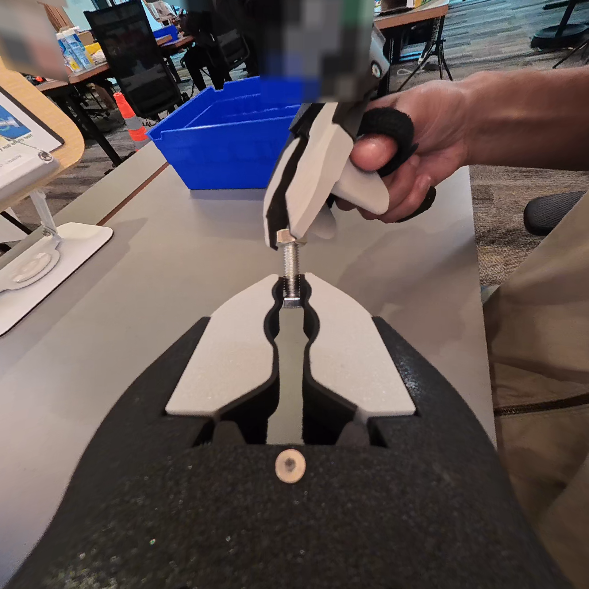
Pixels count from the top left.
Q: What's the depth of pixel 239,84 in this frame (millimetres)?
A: 473 millimetres
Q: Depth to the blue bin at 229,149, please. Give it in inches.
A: 14.2 inches
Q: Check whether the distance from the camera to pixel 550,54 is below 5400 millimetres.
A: yes
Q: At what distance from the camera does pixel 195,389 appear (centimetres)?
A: 6.8 centimetres
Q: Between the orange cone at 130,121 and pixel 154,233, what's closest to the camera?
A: pixel 154,233
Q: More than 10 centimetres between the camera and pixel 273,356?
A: no
